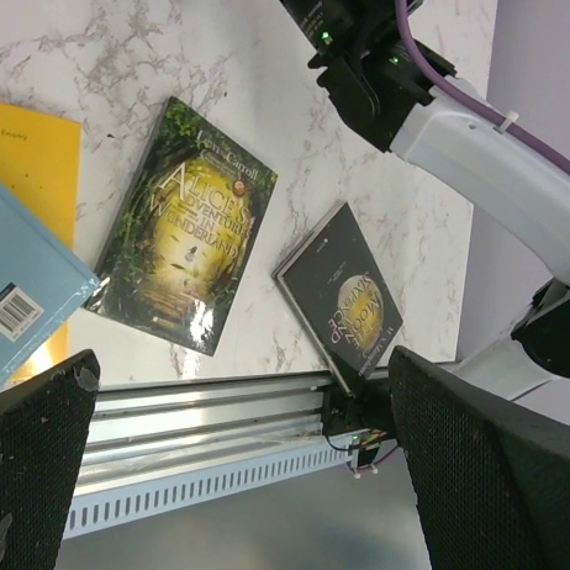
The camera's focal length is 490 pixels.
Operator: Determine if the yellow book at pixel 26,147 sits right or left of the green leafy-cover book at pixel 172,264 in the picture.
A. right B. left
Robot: B
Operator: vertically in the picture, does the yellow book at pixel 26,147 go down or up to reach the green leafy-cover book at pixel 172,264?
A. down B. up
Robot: A
